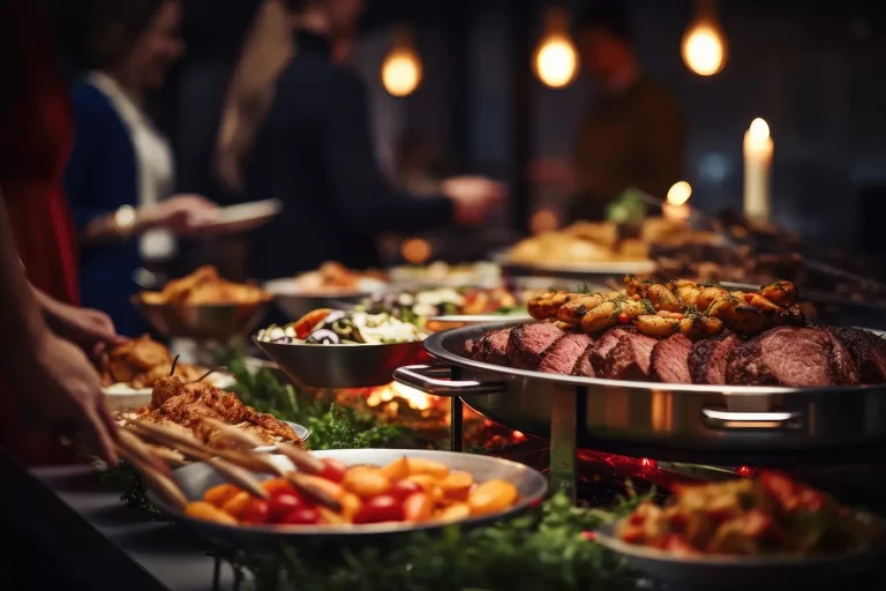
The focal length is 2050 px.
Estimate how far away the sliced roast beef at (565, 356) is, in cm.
225.6
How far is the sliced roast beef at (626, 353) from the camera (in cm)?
218.8
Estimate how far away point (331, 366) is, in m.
2.562
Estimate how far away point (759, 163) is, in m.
2.992
